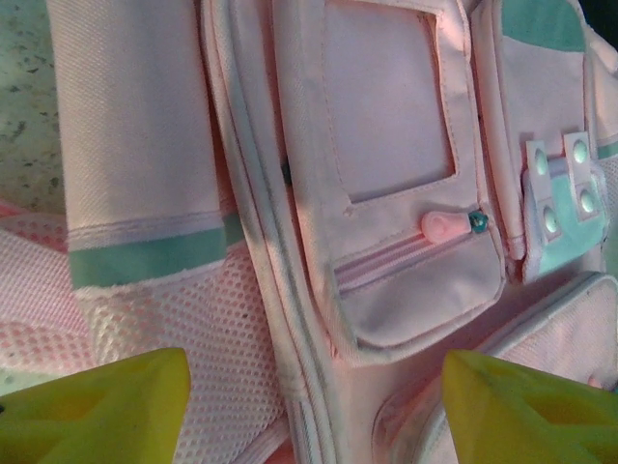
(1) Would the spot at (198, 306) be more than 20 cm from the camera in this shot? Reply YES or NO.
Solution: NO
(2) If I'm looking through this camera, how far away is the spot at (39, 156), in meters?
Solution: The spot at (39, 156) appears at a camera distance of 0.130 m.
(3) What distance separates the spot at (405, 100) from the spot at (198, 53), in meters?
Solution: The spot at (405, 100) and the spot at (198, 53) are 0.087 m apart.
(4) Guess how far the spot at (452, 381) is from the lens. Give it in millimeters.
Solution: The spot at (452, 381) is at a depth of 87 mm.
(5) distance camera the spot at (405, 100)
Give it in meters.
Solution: Relative to the camera, the spot at (405, 100) sits at a depth of 0.158 m.
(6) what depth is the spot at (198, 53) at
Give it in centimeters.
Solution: In camera coordinates, the spot at (198, 53) has a depth of 11.3 cm.
